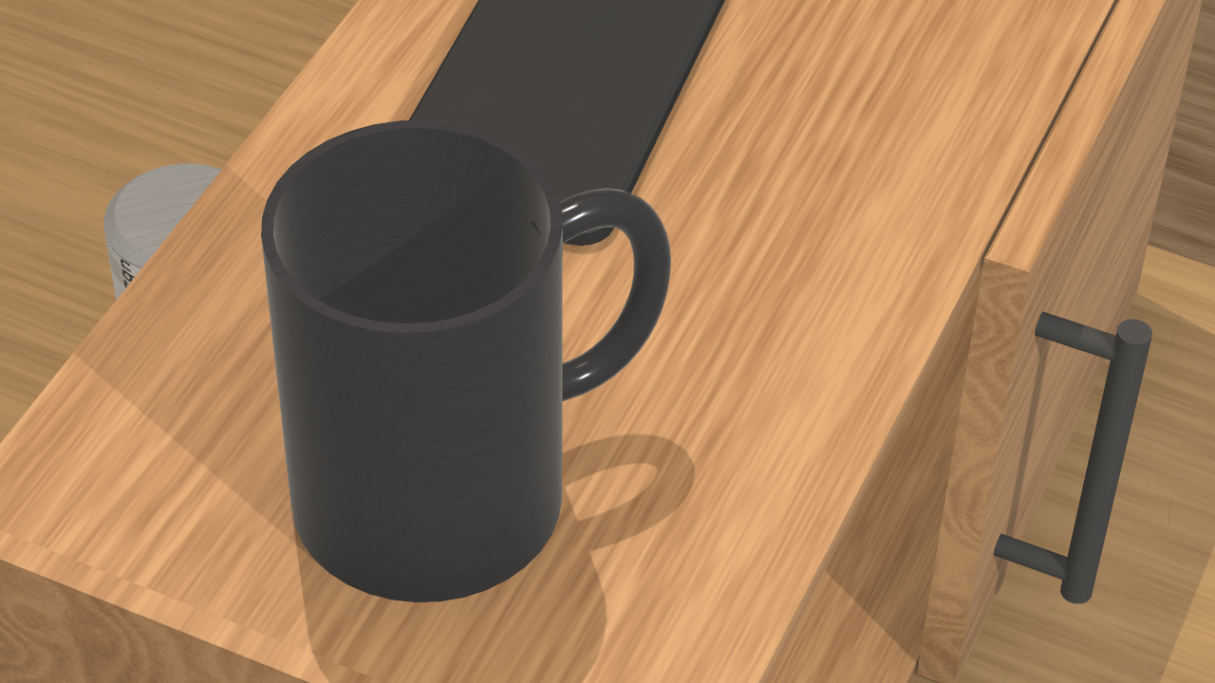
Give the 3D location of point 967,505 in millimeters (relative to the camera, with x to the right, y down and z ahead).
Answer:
(118, 54, 905)

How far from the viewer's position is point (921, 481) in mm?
1033

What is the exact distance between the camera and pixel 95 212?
1.14 metres

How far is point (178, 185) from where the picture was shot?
3.133ft

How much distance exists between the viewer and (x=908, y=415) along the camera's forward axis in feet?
3.46

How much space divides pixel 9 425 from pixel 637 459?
1.223 feet

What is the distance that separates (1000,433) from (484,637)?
0.22 m

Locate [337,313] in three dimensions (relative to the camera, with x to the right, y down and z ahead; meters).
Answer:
(-0.064, -0.007, 0.660)

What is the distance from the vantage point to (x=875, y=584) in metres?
1.00

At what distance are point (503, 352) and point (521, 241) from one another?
0.05 meters

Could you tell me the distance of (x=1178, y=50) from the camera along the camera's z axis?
0.98 metres

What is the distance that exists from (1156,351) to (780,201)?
0.30 metres

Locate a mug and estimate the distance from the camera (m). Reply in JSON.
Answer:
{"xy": [443, 403], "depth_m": 0.677}

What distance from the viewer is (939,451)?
1043 mm

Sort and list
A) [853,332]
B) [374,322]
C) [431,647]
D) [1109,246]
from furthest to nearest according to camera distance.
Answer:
1. [1109,246]
2. [853,332]
3. [431,647]
4. [374,322]

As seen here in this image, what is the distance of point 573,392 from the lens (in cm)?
75.2

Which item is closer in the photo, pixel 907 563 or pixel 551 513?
pixel 551 513

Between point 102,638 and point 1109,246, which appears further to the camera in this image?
point 1109,246
